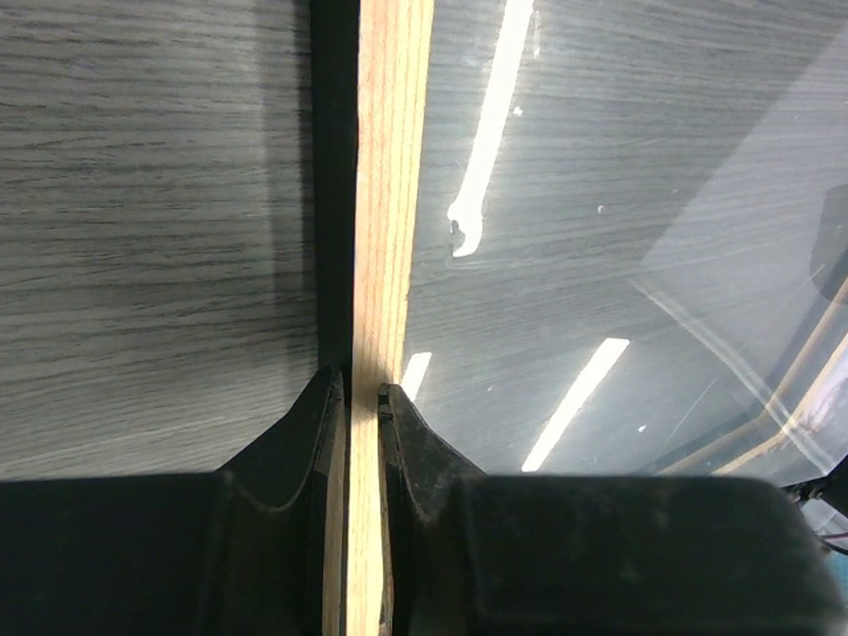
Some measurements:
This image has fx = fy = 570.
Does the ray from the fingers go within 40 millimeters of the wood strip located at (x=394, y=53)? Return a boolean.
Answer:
False
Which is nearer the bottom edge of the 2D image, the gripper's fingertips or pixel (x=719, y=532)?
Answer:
Pixel (x=719, y=532)
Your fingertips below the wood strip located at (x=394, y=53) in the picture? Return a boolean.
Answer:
True
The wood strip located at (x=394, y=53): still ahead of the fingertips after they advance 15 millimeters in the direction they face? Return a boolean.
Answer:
True
